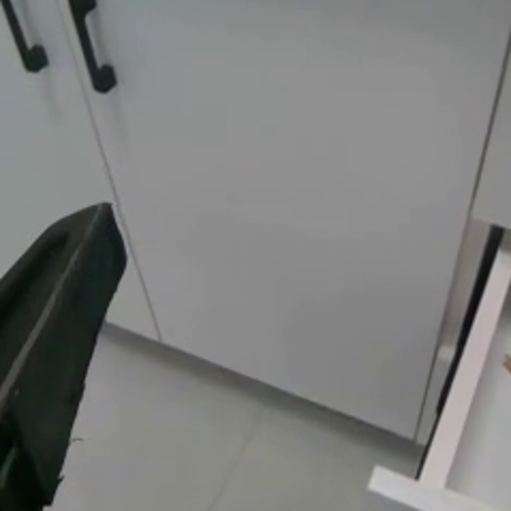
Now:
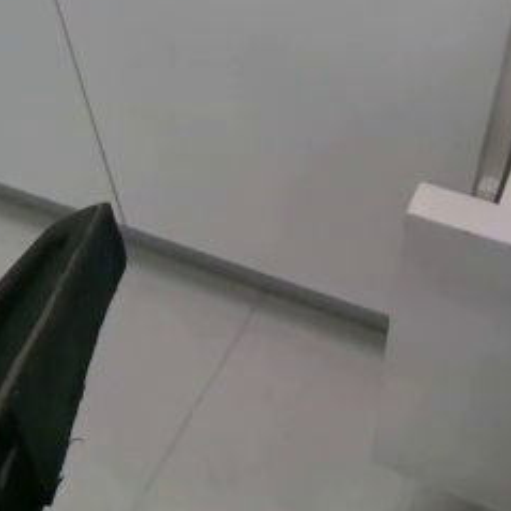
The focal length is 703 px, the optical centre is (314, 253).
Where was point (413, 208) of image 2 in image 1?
[373, 493]
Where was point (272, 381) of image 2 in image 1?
[279, 466]
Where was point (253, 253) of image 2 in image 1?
[265, 372]
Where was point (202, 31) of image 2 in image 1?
[230, 238]
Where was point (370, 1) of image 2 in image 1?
[356, 242]
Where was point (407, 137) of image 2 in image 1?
[383, 319]
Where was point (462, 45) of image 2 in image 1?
[421, 275]
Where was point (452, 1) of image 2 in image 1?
[413, 250]
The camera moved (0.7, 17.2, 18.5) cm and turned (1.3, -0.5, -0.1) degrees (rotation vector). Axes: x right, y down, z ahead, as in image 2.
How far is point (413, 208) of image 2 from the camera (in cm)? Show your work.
In image 1: (373, 493)
Lens distortion: small
Corrected for the turn = (373, 493) rotated by (-1.3, 0.5, 0.1) degrees = (379, 511)
Shift in y = 511 − 208 = 303 px
Pixels from centre = 511 − 253 = 258 px
Depth = (focal length × move down − pixels from centre × move ahead) ÷ shift = (703 × 17.2 − 258 × 18.5) ÷ 303 = (12091.6 − 4773) ÷ 303 = 7318.6 ÷ 303 = 24.2 cm
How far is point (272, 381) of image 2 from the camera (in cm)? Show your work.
In image 1: (279, 466)
Lens distortion: small
Corrected for the turn = (279, 466) rotated by (-1.3, 0.5, 0.1) degrees = (285, 483)
Shift in y = 483 − 381 = 102 px
Pixels from centre = 483 − 253 = 230 px
Depth = (focal length × move down − pixels from centre × move ahead) ÷ shift = (703 × 17.2 − 230 × 18.5) ÷ 102 = (12091.6 − 4255) ÷ 102 = 7836.6 ÷ 102 = 76.8 cm
